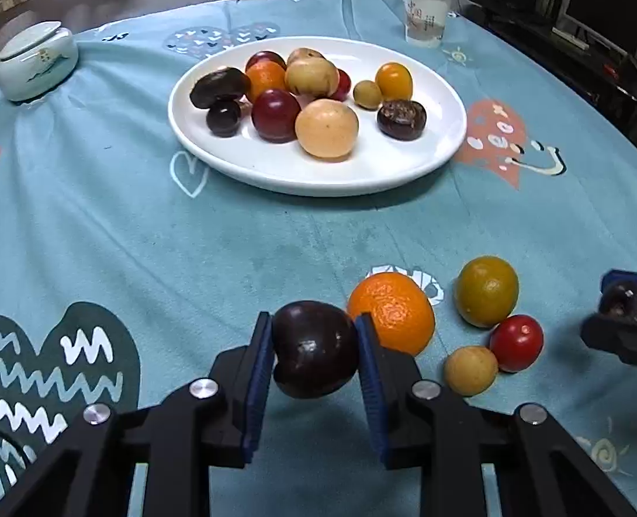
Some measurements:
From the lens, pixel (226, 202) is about 0.242 meters away.
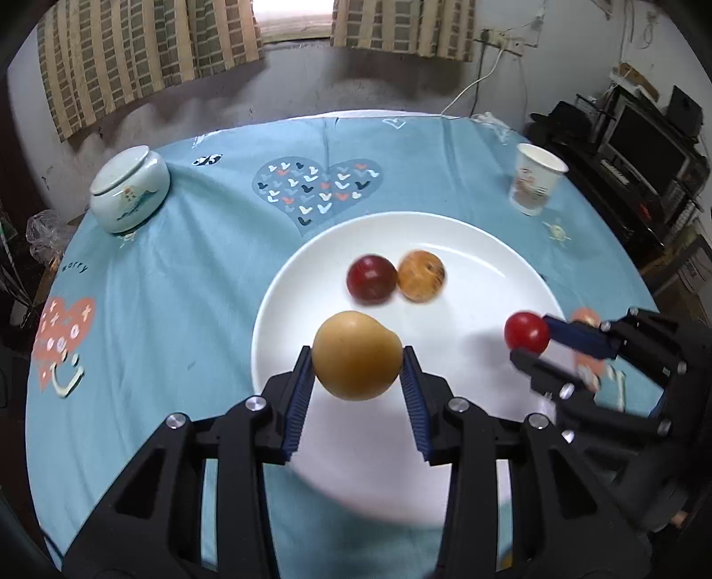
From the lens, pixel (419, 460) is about 0.156 meters away.
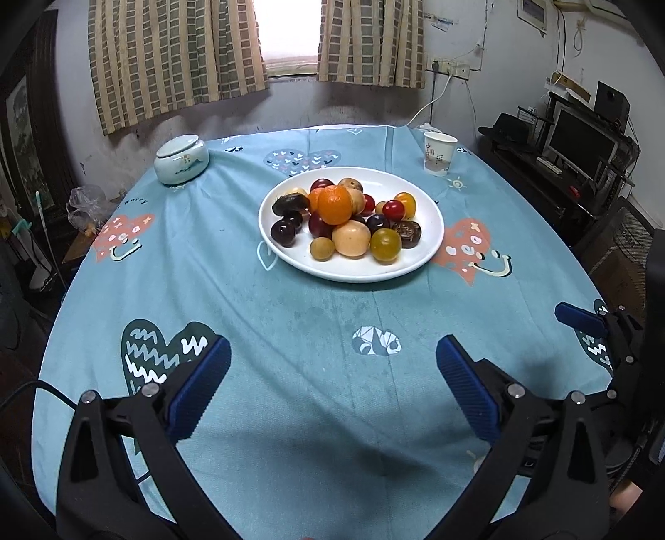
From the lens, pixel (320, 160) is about 0.519 meters away.
